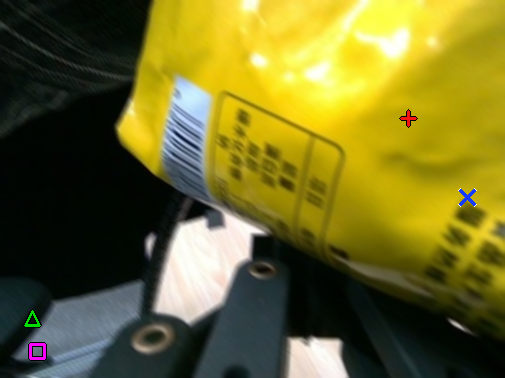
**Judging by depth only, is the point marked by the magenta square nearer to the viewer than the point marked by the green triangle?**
nope

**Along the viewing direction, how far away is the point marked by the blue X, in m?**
roughly 0.047 m

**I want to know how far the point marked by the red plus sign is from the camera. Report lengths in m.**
roughly 0.048 m

